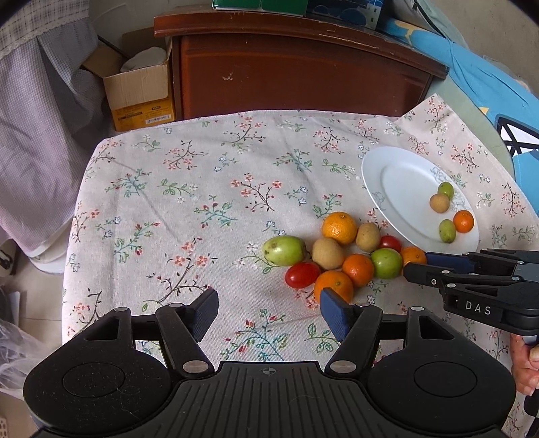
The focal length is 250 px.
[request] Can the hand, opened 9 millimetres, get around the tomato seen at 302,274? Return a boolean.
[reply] False
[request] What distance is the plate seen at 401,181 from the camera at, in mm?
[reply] 317 millimetres, roughly.
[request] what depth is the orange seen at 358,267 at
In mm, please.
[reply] 206 millimetres or so.
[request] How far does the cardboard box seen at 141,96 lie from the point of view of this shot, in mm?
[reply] About 373 millimetres from the camera.
